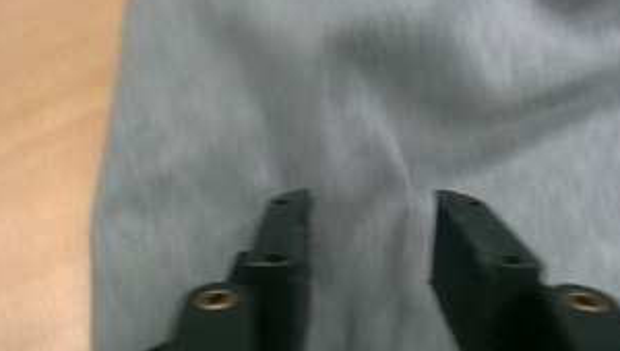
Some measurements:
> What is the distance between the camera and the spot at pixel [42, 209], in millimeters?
roughly 133 millimeters
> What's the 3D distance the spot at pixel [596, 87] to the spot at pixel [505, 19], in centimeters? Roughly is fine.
roughly 4 centimeters
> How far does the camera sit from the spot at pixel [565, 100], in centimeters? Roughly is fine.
roughly 14 centimeters
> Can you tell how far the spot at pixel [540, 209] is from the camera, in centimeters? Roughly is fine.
roughly 11 centimeters
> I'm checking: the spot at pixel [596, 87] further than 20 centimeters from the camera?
no
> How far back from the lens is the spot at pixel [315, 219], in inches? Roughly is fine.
roughly 4 inches
